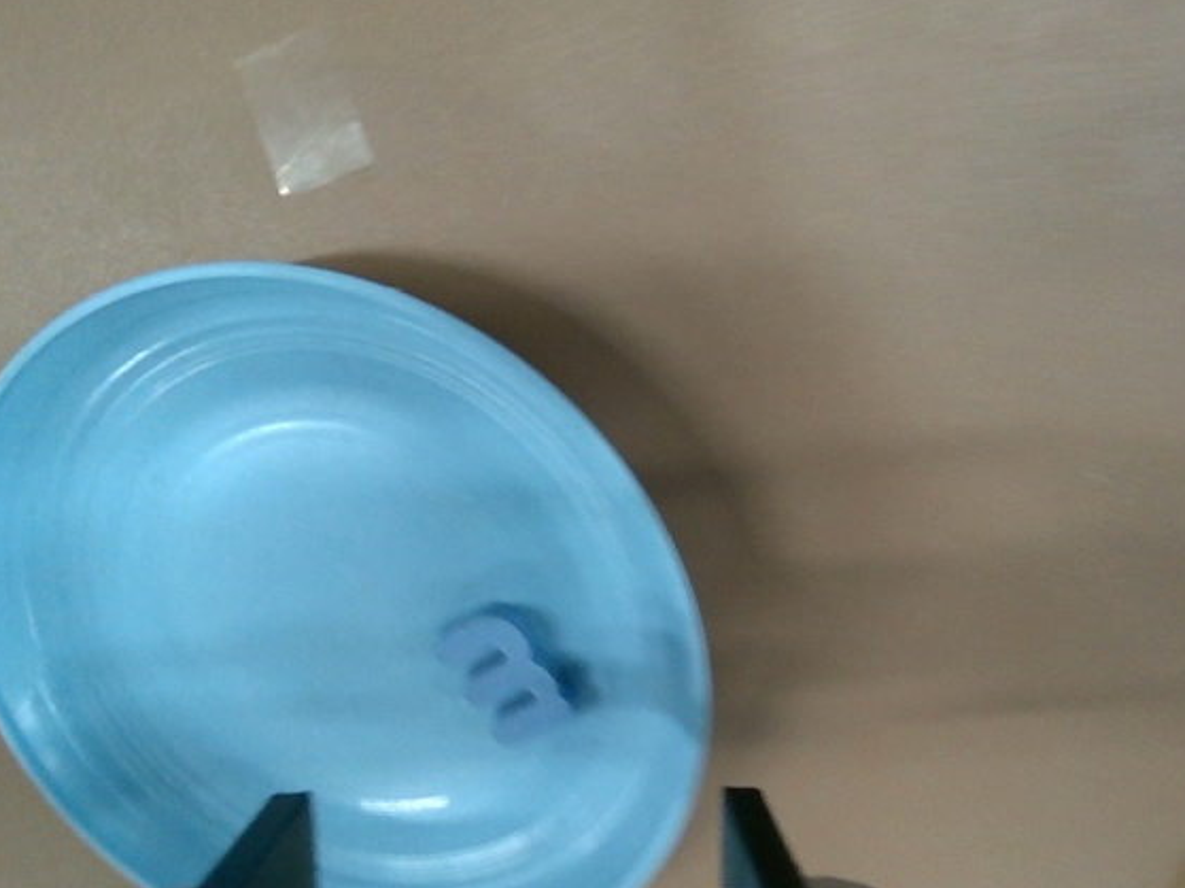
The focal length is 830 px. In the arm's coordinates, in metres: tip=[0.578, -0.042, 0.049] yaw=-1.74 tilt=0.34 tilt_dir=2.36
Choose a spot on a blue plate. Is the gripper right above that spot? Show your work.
Blue plate: pixel (141, 521)
Going straight down, the gripper lands at: (567, 686)
Offset right in the image ≈ -0.118 m
Offset up in the image ≈ 0.036 m
Image right, in the arm's axes = (cos(yaw), sin(yaw)) = (cos(-1.74), sin(-1.74)) = (-0.168, -0.986)
Image up, in the arm's axes = (-sin(yaw), cos(yaw)) = (0.986, -0.168)
Move = offset right * image right + offset up * image up = -0.118 * (-0.168, -0.986) + 0.036 * (0.986, -0.168) = (0.055, 0.110) m
Goal = tip + move = (0.578, -0.042) + (0.055, 0.110) = (0.633, 0.068) m
Length of the move = sqrt(0.055^2 + 0.110^2) = 0.123 m
Lined up (within 0.02 m)? 0.123 >= 0.02, so no
